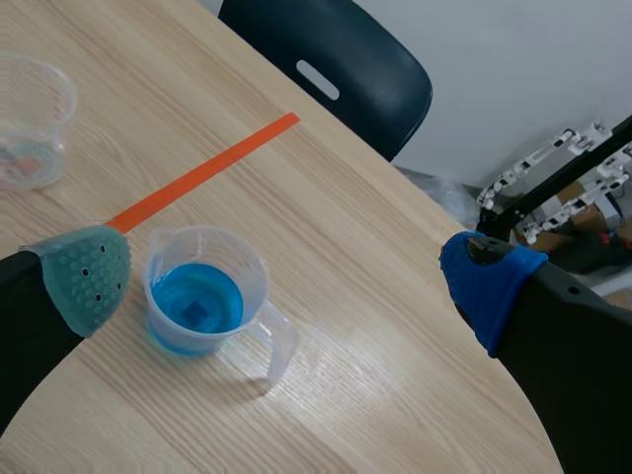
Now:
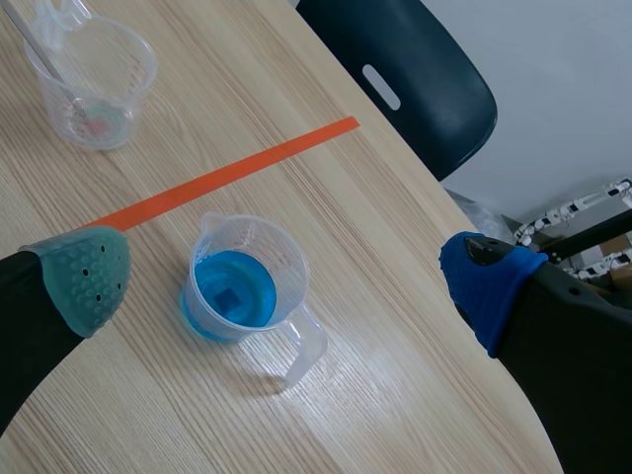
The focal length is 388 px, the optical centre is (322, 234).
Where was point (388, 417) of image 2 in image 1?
[377, 395]
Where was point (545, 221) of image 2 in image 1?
[503, 182]
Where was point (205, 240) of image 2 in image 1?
[158, 257]
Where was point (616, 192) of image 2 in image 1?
[561, 142]
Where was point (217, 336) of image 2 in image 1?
[191, 350]
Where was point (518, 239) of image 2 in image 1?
[481, 204]
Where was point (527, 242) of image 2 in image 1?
[490, 205]
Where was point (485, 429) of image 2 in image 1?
[472, 387]
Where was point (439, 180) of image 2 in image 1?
[391, 160]
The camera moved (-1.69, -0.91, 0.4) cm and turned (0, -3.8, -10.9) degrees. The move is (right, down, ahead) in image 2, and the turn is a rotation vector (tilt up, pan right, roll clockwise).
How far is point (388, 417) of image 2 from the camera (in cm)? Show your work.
Match in image 1: (377, 395)
Lens distortion: small
Without the rotation = (377, 395) rotated by (0, 3.8, 10.9) degrees = (371, 406)
Parallax in x = 371 - 388 = -17 px
Pixels from centre = 371 - 322 = 49 px
Depth = (focal length * move right - pixels from centre * move ahead) / parallax = (388 * (-1.69) - 49 * 0.4) / (-17) = (-655.72 - 19.6) / (-17) = -675.32 / (-17) = 39.7 cm
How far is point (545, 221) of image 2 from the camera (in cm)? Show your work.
Match in image 1: (503, 182)
Lens distortion: small
Without the rotation = (503, 182) rotated by (0, 3.8, 10.9) degrees = (542, 219)
Parallax in x = 542 - 545 = -3 px, too small to triangulate
Depth: about 171.3 cm
